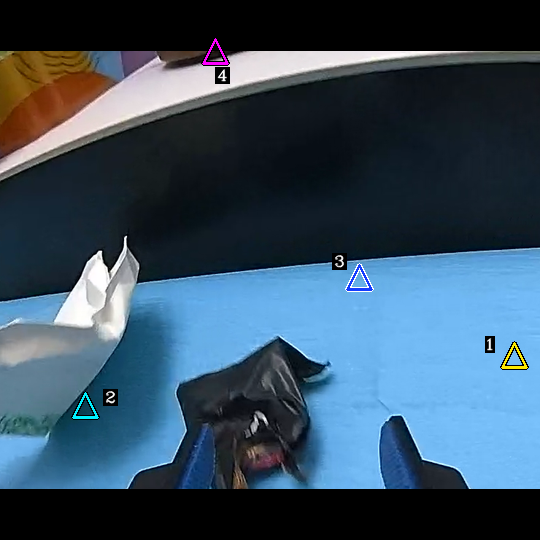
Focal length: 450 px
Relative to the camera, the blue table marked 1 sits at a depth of 16 centimeters.
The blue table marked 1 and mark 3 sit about 9 centimeters from each other.
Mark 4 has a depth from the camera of 26 centimeters.
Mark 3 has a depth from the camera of 22 centimeters.
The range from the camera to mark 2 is 21 centimeters.
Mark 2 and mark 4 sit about 22 centimeters from each other.
